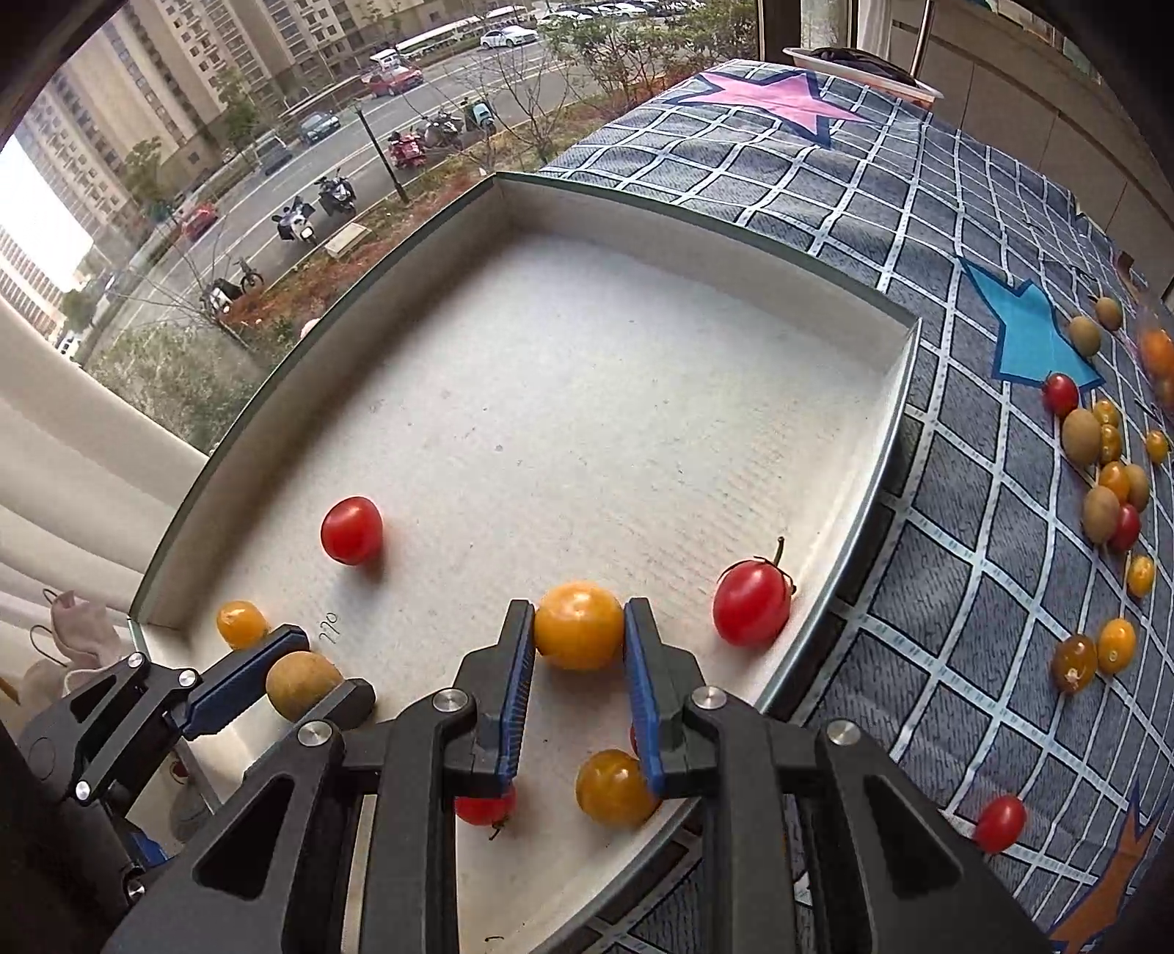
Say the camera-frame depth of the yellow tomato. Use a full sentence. The camera is separated from the yellow tomato by 108 mm.
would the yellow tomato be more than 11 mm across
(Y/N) Y
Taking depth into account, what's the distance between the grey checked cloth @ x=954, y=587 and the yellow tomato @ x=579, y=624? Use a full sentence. The estimated distance from the yellow tomato to the grey checked cloth is 129 mm.
